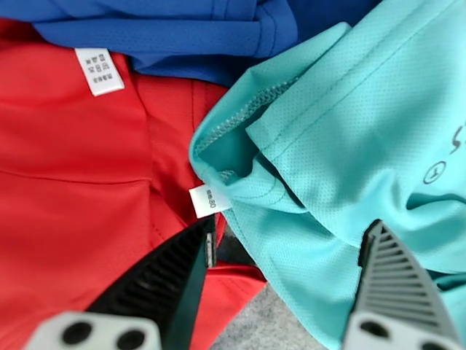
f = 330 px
Question: Gust hitting the teal shirt located at 338,135 on its centre-facing side: would it move left or right in the photo? Return JSON.
Answer: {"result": "right"}

Question: Imagine arms parked at each side of the frame. Which arm, left or right, would need to stretch less to reach the white tag located at 100,73? Return JSON.
Answer: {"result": "left"}

